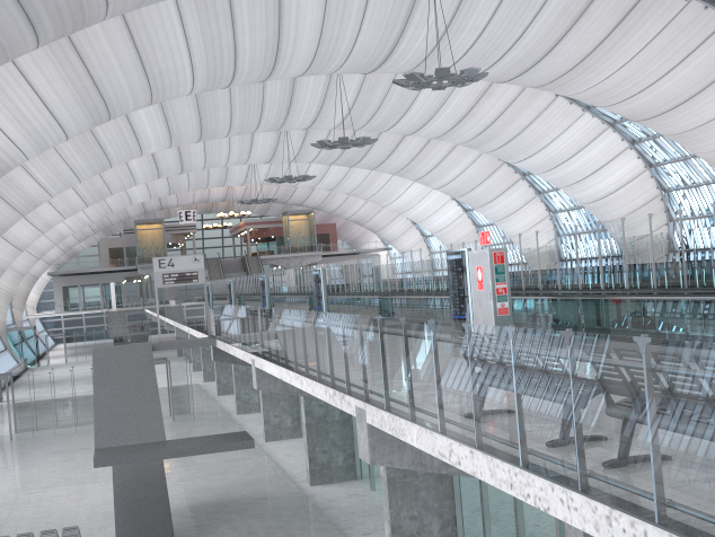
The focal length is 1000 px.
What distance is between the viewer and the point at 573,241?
794 inches

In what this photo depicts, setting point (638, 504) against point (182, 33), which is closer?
point (638, 504)

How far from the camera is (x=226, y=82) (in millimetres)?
48443

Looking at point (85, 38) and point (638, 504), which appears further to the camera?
point (85, 38)

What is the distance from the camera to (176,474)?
35.8 meters

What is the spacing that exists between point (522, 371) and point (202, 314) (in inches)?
1087

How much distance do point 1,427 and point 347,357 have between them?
46.1 m

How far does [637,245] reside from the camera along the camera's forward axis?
17674 mm

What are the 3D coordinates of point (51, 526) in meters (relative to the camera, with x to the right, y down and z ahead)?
(-8.84, 7.46, 29.32)

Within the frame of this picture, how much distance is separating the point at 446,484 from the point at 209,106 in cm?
4281

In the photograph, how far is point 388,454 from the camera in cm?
1219

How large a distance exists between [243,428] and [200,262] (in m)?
16.9

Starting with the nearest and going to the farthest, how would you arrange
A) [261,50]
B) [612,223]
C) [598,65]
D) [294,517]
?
[612,223], [294,517], [261,50], [598,65]

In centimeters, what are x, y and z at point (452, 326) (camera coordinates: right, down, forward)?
(83, 51, 867)

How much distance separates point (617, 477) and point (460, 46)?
44.0m

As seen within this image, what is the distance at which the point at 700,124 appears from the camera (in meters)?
52.6

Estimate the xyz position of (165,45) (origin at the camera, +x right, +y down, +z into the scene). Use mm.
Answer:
(-8083, -9383, 42612)

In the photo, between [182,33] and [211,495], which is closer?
[211,495]

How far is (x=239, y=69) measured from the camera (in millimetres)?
46634

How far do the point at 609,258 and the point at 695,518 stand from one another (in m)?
14.0

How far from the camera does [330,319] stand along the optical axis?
44.8 feet

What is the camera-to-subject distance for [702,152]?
5571 cm

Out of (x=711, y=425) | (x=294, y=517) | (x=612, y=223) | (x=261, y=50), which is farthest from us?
(x=261, y=50)
